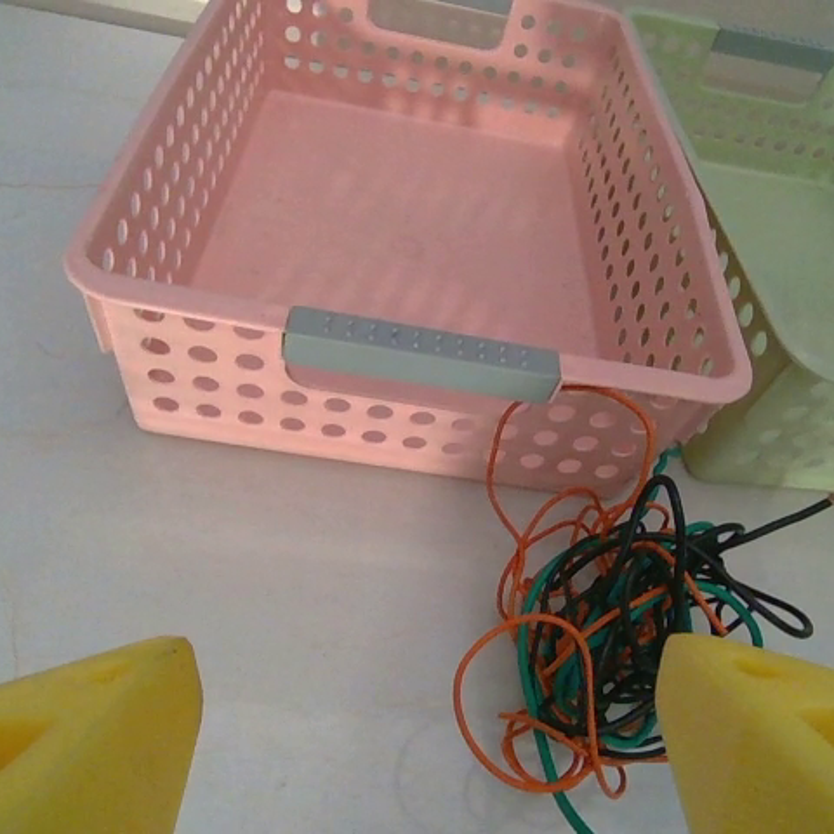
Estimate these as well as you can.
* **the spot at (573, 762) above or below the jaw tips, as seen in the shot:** below
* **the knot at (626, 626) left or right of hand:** right
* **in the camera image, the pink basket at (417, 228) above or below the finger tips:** above
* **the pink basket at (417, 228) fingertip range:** 12 inches
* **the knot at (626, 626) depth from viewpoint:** 7 inches
